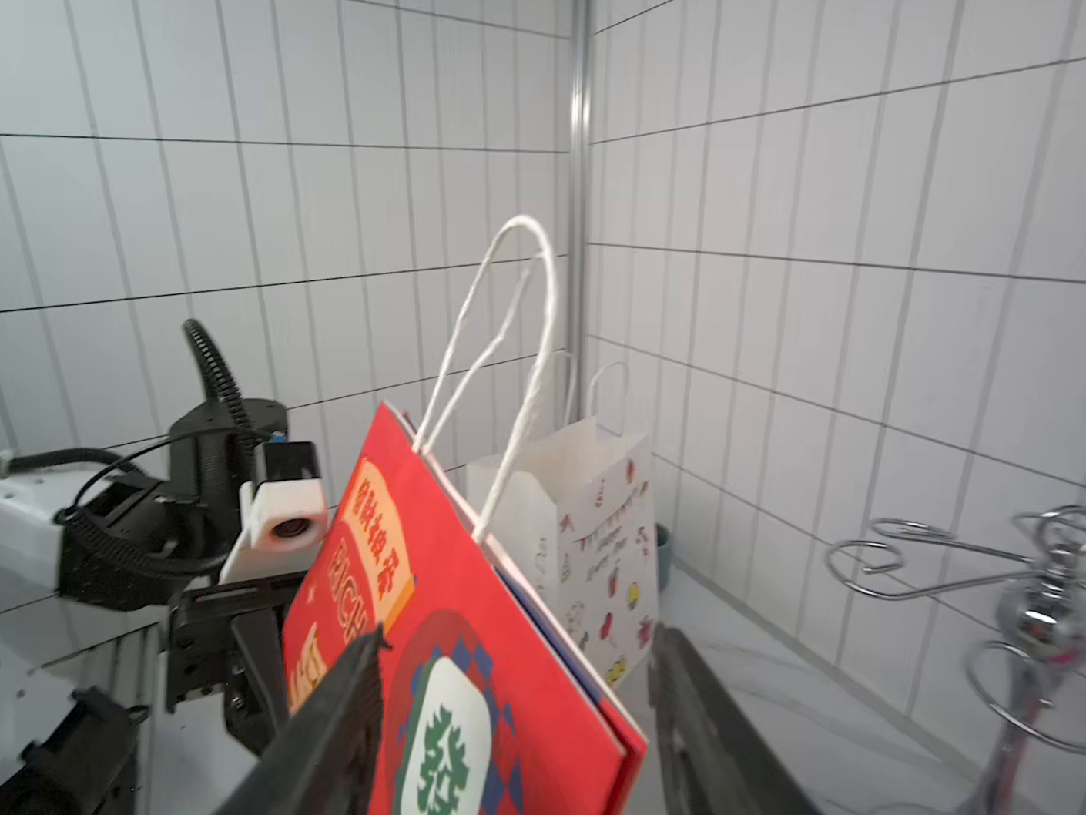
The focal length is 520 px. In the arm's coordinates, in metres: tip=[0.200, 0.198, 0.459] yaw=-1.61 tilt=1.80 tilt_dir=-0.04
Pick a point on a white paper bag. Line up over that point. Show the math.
White paper bag: at (587, 534)
Where the gripper would land: (514, 756)
Error right in the image ≈ 0.072 m
Error up in the image ≈ 0.386 m
Image right, in the arm's axes = (cos(yaw), sin(yaw)) = (cos(-1.61), sin(-1.61)) = (-0.039, -0.999)
Image up, in the arm's axes = (-sin(yaw), cos(yaw)) = (0.999, -0.039)
Move = error right * image right + error up * image up = 0.072 * (-0.039, -0.999) + 0.386 * (0.999, -0.039) = (0.383, -0.087) m
Target = tip + move = (0.200, 0.198) + (0.383, -0.087) = (0.583, 0.111) m
Distance to move = sqrt(0.383^2 + (-0.087)^2) = 0.393 m
Lined up before the move (within 0.02 m)? 0.393 >= 0.02, so no
